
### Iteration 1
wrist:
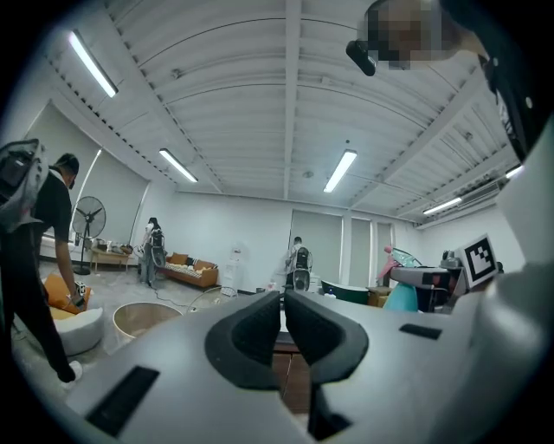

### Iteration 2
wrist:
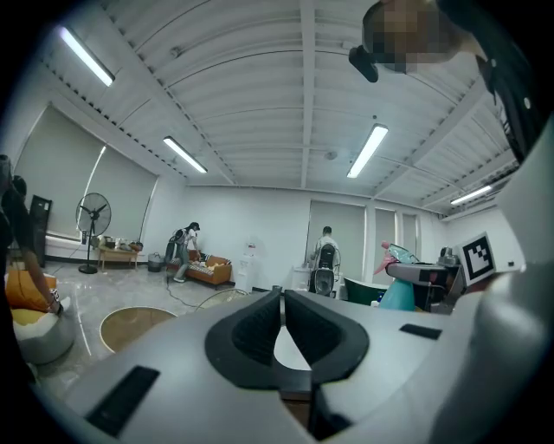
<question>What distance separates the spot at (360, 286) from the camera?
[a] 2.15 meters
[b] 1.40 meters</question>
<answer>a</answer>
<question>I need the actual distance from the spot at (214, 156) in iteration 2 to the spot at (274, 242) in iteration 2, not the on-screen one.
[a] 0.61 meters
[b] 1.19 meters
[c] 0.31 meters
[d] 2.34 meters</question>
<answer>d</answer>
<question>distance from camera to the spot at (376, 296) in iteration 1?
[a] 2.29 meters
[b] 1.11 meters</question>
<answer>a</answer>
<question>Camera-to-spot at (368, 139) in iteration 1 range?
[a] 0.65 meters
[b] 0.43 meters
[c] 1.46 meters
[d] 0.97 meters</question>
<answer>c</answer>
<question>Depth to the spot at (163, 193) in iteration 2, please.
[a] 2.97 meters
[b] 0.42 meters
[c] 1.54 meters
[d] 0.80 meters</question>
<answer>a</answer>
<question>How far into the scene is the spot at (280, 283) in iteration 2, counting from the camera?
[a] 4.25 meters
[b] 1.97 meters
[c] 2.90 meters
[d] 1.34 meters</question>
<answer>c</answer>
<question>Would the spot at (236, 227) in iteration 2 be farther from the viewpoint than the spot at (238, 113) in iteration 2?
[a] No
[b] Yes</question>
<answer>b</answer>
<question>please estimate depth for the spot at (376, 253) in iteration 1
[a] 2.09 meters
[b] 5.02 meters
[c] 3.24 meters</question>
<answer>c</answer>
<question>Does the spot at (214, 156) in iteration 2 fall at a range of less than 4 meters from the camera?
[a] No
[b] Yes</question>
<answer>b</answer>
